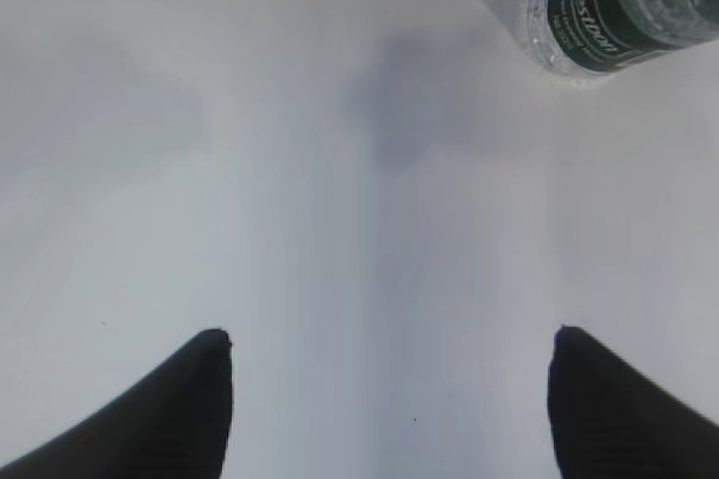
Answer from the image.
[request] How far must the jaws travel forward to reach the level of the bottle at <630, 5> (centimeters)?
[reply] about 13.5 centimeters
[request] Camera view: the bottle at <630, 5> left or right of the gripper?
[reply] right
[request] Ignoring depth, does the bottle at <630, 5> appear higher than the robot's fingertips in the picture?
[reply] yes
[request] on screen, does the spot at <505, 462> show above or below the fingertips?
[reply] below
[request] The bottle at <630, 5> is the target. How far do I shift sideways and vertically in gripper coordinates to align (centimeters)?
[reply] 9.1 centimeters to the right, 6.7 centimeters up
